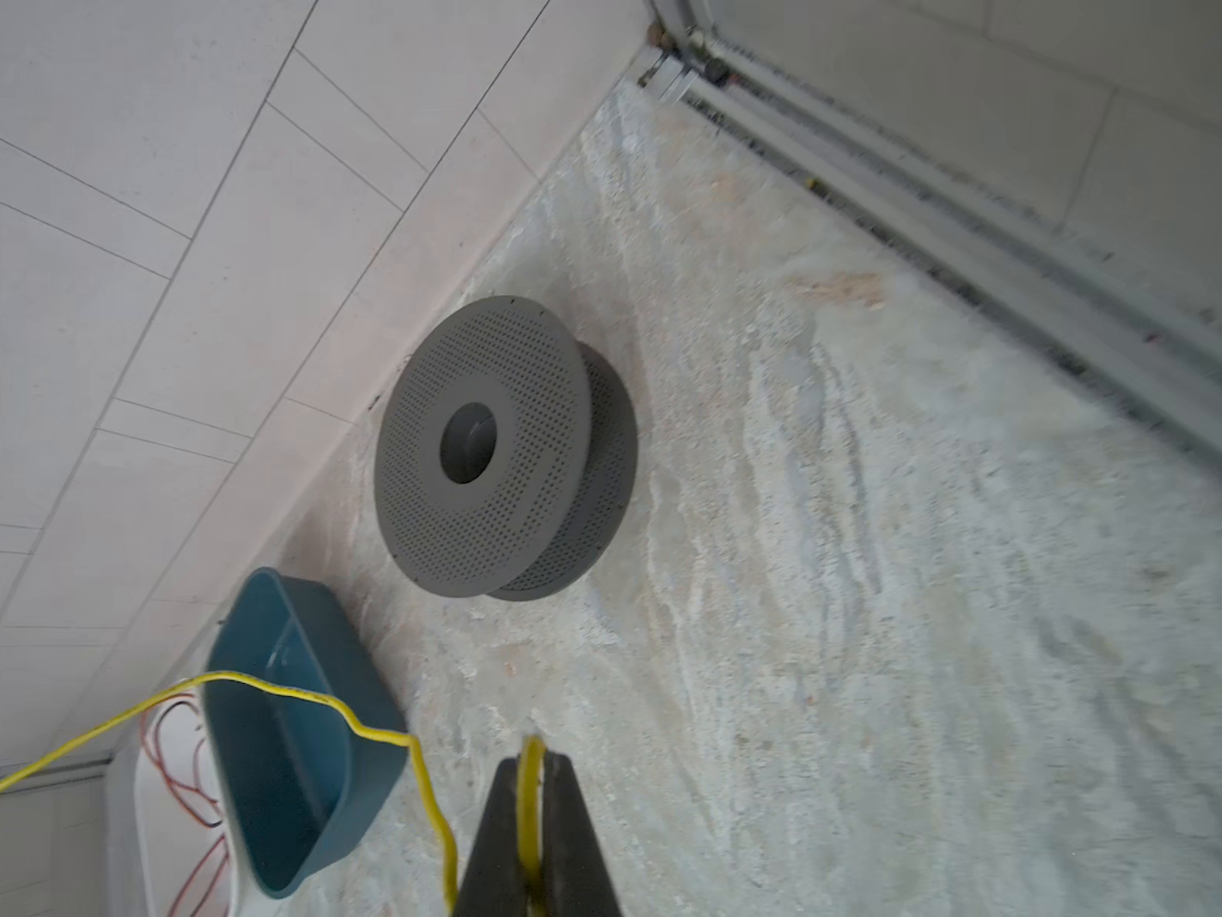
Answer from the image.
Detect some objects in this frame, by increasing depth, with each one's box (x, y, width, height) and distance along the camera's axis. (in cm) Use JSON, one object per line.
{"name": "gray plastic spool", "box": [375, 296, 262, 305], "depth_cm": 33.5}
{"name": "teal plastic bin", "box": [202, 568, 205, 330], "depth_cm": 48.7}
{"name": "white plastic container", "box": [134, 695, 150, 222], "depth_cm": 55.0}
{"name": "red wire", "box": [139, 693, 92, 224], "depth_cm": 57.8}

